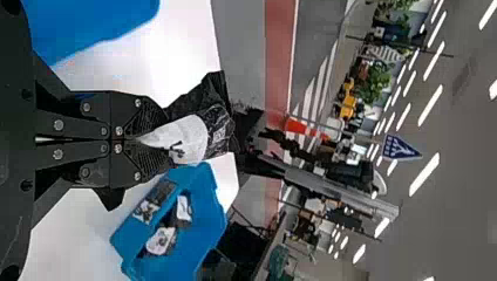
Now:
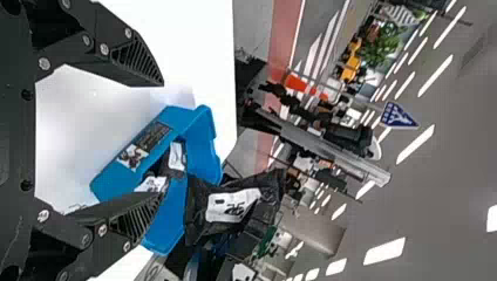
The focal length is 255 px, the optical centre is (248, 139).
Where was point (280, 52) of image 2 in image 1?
[276, 99]
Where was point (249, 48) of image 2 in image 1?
[245, 99]
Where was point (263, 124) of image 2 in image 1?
[266, 169]
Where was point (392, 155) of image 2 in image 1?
[402, 187]
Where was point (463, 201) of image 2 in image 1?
[486, 230]
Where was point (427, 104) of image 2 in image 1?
[428, 133]
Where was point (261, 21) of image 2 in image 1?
[256, 75]
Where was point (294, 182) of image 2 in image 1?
[308, 225]
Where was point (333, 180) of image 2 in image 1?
[348, 220]
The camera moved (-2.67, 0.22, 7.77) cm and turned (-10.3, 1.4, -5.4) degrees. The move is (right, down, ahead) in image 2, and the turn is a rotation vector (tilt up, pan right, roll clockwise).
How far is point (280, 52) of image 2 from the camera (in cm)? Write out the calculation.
Same point in image 1: (276, 99)
Lens distortion: small
Corrected for the turn = (276, 99) rotated by (10.3, -1.4, 5.4) degrees = (277, 53)
Parallax in x = 277 - 280 = -3 px, too small to triangulate
Depth by eye ~ 325.9 cm
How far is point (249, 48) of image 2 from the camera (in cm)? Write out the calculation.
Same point in image 1: (245, 99)
Lens distortion: small
Corrected for the turn = (245, 99) rotated by (10.3, -1.4, 5.4) degrees = (245, 50)
Parallax in x = 245 - 249 = -4 px, too small to triangulate
Depth by eye ~ 240.6 cm
